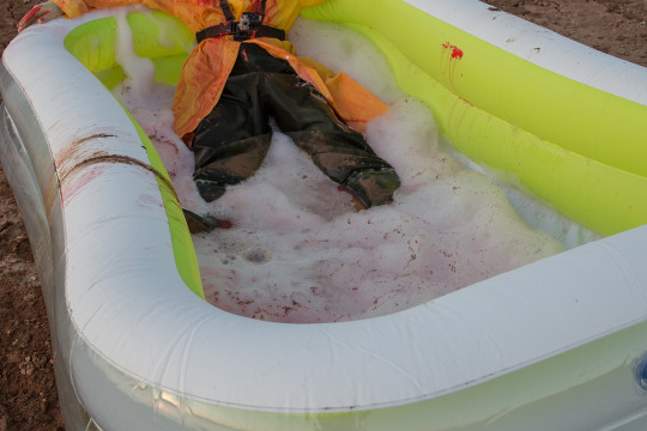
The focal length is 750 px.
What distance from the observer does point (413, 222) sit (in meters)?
2.13

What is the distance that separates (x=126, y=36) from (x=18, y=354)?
1225 millimetres

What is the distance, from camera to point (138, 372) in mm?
1204

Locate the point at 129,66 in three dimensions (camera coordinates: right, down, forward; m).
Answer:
(-0.69, -0.53, 2.66)

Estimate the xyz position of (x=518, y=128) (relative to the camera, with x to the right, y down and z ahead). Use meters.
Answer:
(0.59, -0.26, 2.26)

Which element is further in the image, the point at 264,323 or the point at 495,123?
the point at 495,123

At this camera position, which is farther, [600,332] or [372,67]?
[372,67]

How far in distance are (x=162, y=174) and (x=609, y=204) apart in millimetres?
1185

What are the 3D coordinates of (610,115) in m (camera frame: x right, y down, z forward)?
(0.75, -0.26, 1.96)

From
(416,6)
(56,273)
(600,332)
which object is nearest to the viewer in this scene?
(600,332)

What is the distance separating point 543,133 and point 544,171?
112mm

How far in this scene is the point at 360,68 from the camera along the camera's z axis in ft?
9.35

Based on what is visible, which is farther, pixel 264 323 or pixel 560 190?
pixel 560 190

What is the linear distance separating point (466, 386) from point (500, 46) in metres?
1.38

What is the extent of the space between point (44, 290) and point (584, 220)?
4.75ft

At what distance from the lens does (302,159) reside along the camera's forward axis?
2458 millimetres

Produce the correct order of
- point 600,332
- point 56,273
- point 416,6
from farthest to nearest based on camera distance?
point 416,6, point 56,273, point 600,332

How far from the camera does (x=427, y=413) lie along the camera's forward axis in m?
1.14

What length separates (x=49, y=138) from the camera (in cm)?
185

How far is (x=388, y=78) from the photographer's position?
2.76 metres

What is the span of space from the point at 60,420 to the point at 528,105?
150 cm

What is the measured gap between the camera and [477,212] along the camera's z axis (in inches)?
86.1

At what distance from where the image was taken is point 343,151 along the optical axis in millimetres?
2361
